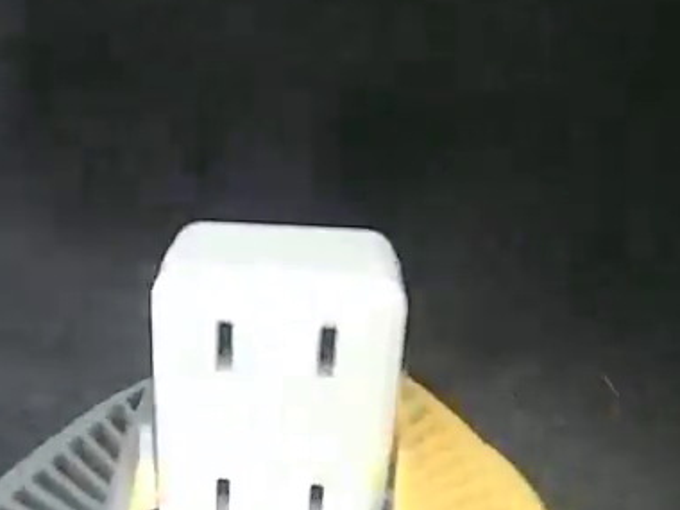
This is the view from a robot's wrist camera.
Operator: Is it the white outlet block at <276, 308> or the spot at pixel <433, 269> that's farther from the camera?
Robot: The spot at pixel <433, 269> is more distant.
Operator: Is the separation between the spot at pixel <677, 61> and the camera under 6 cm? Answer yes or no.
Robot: No
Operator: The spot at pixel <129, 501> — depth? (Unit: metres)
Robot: Maybe 0.098 m.
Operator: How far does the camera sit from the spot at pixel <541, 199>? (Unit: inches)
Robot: About 5.7 in from the camera.
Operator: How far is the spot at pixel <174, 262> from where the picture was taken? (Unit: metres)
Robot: The camera is 0.102 m from the spot at pixel <174, 262>.
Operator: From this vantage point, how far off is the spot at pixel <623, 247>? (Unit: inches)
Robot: Maybe 5.8 in.
